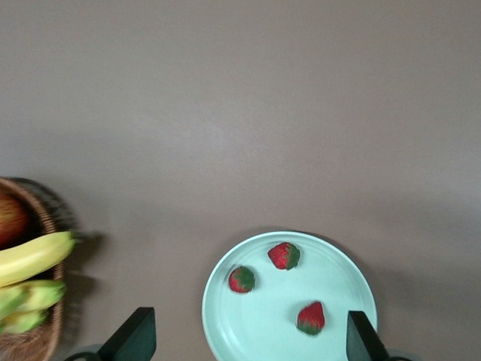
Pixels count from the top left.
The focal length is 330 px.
Given the apple seen at (13, 214) and the strawberry seen at (283, 254), the closer one to the gripper is the strawberry.
The brown wicker basket seen at (30, 348) lies at roughly 17.5 inches from the camera.
The horizontal and vertical correction to target the brown wicker basket seen at (30, 348) is 12.7 inches left and 6.3 inches down.
